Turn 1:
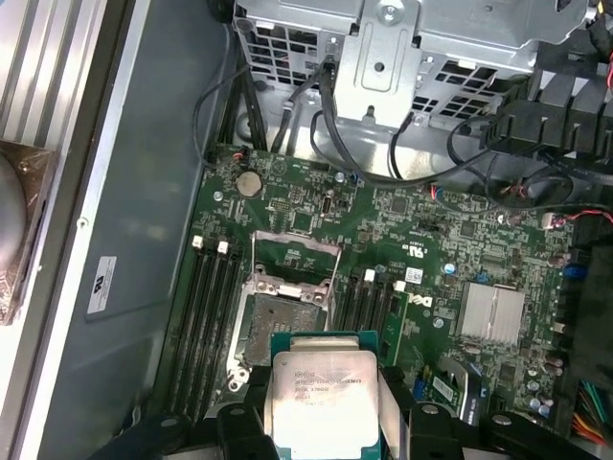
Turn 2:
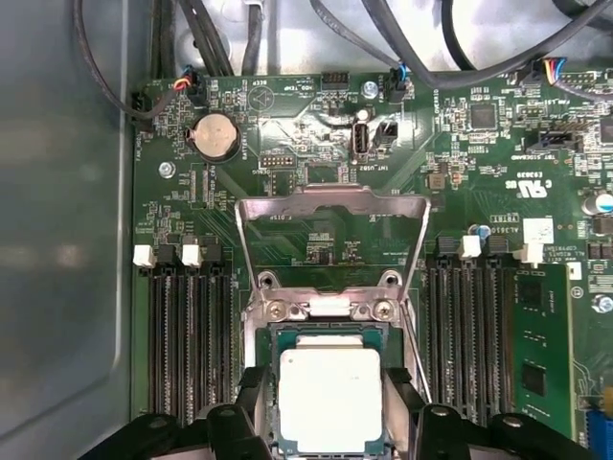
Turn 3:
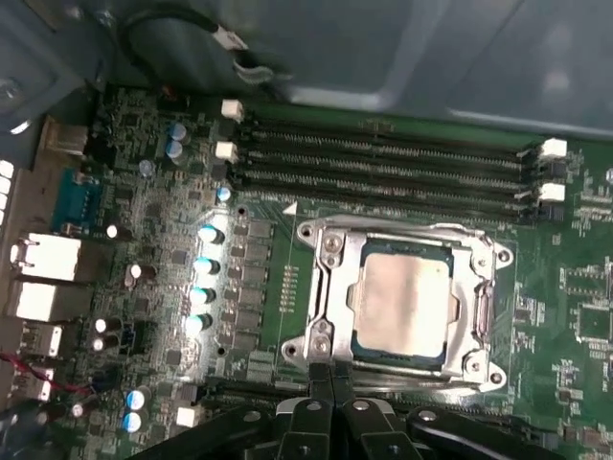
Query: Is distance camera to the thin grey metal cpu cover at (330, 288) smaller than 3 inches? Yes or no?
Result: no
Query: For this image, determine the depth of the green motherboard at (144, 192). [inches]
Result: 7.2 inches
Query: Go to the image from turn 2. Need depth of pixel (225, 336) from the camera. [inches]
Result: 6.6 inches
